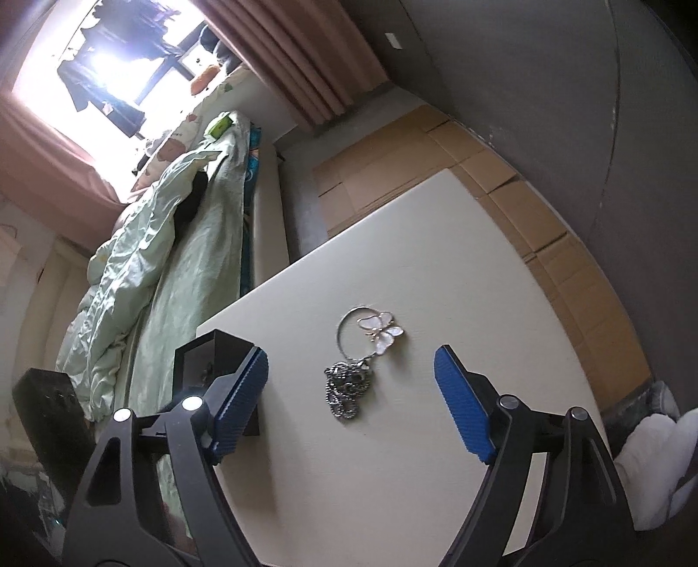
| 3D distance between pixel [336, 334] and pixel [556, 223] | 27.2 inches. |
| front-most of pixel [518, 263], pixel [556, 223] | Pixel [518, 263]. |
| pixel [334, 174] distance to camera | 46.3 inches. |
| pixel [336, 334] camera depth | 10.2 inches. |
